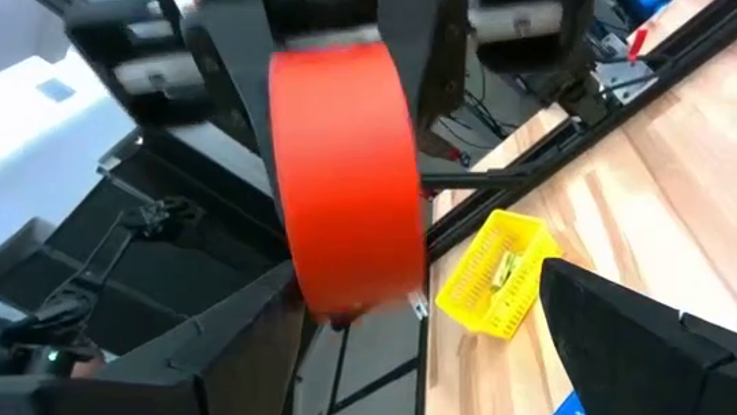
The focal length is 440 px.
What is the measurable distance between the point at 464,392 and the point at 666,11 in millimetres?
616

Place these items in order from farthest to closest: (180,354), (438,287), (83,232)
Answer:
(83,232) → (438,287) → (180,354)

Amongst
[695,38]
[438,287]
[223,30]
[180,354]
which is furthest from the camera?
[438,287]

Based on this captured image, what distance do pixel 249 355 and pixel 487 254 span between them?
577mm

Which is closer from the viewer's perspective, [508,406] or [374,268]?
[374,268]

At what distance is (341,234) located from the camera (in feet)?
0.265

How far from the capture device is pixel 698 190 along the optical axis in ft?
1.401

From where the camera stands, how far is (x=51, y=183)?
9.040 feet

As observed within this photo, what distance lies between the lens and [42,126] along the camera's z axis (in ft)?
9.296

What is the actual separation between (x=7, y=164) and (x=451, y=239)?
2.967m

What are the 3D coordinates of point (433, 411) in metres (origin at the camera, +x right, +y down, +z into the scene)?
(0.085, 0.265, 0.570)

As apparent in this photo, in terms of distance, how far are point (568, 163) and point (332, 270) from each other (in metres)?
0.625

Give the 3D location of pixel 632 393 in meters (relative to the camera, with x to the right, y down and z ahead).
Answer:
(0.046, 0.032, 0.074)

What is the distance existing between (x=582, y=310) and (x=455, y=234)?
2.215 ft

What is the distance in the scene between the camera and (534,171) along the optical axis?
2.137ft

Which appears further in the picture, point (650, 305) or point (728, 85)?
point (728, 85)

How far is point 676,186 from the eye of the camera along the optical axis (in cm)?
45.2

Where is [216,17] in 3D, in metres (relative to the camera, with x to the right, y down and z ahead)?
(-0.048, -0.060, 0.143)

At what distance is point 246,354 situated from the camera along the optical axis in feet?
0.232

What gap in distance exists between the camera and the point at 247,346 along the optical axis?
2.80 inches

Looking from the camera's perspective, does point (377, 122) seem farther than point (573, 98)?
No

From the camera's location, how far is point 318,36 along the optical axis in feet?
0.504

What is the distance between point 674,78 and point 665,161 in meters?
0.132
